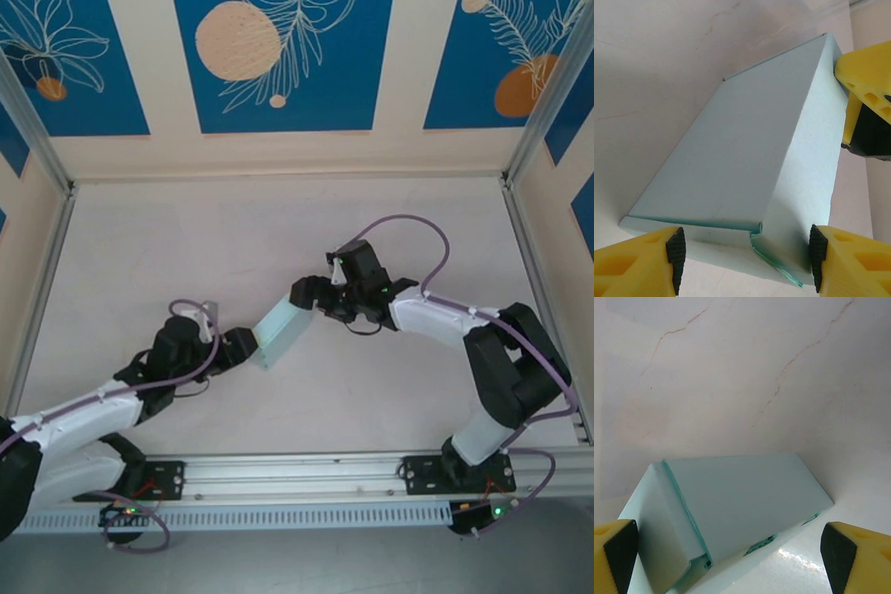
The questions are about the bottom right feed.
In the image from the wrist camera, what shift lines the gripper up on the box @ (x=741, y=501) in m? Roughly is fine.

0.00 m to the right / 0.01 m up.

